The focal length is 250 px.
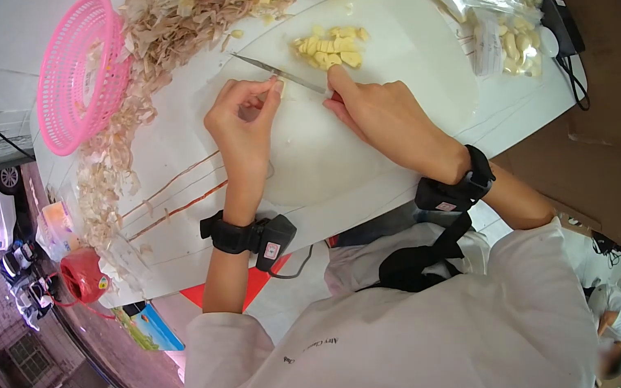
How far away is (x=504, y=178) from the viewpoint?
0.214 meters

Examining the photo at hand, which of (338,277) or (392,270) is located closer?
(392,270)

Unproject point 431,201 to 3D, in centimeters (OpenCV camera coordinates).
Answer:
(13.4, 0.9, 25.6)

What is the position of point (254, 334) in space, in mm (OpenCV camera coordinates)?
(-74, 192, 296)

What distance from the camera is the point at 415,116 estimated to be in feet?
0.670

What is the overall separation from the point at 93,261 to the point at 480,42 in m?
0.721

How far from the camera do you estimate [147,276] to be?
1.148 feet

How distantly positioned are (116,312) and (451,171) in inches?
53.31

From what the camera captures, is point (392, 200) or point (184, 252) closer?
point (392, 200)

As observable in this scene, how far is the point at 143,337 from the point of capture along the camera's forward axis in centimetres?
84.4

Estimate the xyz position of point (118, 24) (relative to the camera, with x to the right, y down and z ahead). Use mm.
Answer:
(-255, -224, 198)

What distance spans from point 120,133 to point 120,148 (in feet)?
0.077

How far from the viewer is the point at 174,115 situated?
0.288m

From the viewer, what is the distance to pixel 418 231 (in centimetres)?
40.9

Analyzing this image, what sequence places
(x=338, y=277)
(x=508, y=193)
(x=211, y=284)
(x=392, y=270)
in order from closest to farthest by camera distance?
(x=508, y=193)
(x=211, y=284)
(x=392, y=270)
(x=338, y=277)

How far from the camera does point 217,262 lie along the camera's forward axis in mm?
286

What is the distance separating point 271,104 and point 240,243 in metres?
0.154

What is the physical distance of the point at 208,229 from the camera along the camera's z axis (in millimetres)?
256

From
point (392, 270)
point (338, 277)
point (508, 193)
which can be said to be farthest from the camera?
point (338, 277)

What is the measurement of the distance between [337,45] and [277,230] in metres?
0.213

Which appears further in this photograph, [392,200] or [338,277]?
[338,277]

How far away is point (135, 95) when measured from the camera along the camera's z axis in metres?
0.274

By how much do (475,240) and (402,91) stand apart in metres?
0.355
